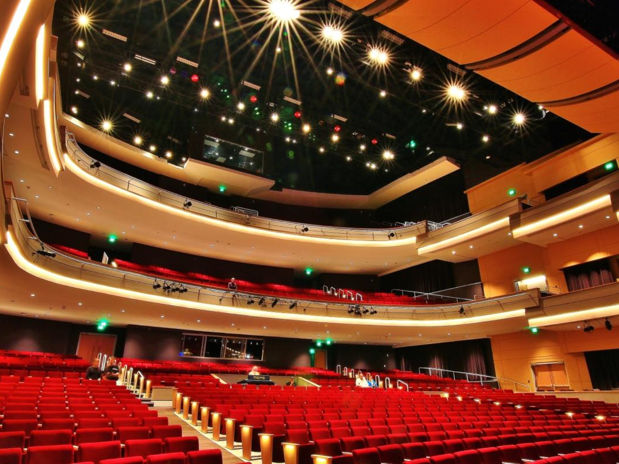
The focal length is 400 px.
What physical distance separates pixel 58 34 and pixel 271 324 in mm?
10245

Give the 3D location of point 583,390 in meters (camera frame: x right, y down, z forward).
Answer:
(7.96, 4.60, 11.90)

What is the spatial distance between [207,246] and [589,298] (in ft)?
41.0

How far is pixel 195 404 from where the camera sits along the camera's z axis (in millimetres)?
6073

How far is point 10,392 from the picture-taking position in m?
5.25

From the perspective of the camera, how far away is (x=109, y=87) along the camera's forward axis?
38.3ft

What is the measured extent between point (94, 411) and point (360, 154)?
11.5m

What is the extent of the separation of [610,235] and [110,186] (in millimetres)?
14661

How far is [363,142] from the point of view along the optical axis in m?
13.3

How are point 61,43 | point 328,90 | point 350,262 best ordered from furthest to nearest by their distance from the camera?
point 350,262 → point 328,90 → point 61,43

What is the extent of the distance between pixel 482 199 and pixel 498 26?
40.8 feet

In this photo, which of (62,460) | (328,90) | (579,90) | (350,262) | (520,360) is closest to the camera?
(62,460)

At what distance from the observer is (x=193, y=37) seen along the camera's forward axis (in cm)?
952

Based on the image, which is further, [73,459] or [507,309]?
[507,309]

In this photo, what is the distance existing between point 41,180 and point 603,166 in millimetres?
16095

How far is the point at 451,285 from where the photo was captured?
1642 cm

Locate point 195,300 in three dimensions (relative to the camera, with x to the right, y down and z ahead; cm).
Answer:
(-347, 207, 1196)

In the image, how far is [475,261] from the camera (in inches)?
626

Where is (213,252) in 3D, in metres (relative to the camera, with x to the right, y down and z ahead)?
(-3.99, 0.85, 16.33)

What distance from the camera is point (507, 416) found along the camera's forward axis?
6.77 metres

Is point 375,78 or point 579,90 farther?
point 375,78

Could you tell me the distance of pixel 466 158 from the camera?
47.4ft

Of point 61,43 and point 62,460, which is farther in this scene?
point 61,43
